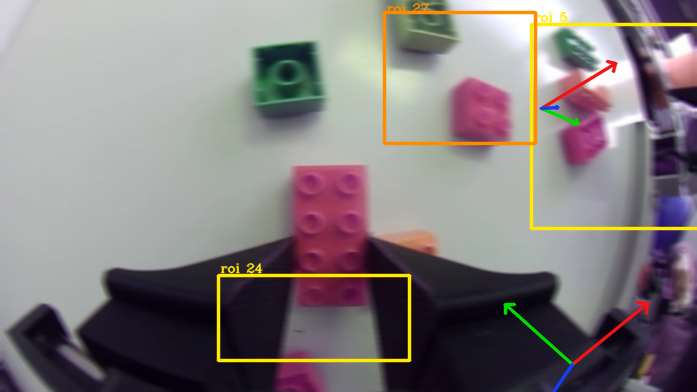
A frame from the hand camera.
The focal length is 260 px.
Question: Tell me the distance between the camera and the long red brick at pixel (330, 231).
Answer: 110 mm

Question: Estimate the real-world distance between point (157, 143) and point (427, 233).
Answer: 154 mm

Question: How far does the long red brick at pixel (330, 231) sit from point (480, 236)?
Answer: 95 mm

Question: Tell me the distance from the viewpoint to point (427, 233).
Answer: 129 mm

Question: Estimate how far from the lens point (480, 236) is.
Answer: 145 mm

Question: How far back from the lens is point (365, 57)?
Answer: 134 mm

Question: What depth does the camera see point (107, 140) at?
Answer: 108 mm

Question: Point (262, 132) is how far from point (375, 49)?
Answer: 81 mm

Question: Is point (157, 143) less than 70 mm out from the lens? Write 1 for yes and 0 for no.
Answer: 0

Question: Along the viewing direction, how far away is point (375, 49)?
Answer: 135 mm

